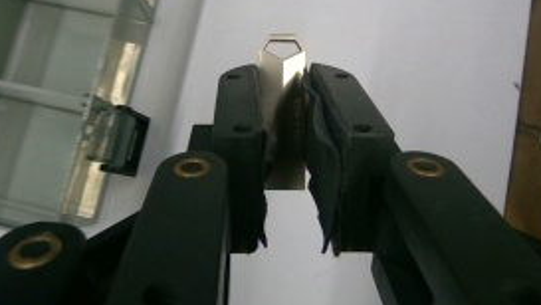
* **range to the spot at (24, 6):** 19 cm
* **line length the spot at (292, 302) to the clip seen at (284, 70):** 12 cm
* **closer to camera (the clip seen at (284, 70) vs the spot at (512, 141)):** The clip seen at (284, 70)
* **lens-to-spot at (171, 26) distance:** 20 cm
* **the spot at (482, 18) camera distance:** 19 cm
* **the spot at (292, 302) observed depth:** 18 cm
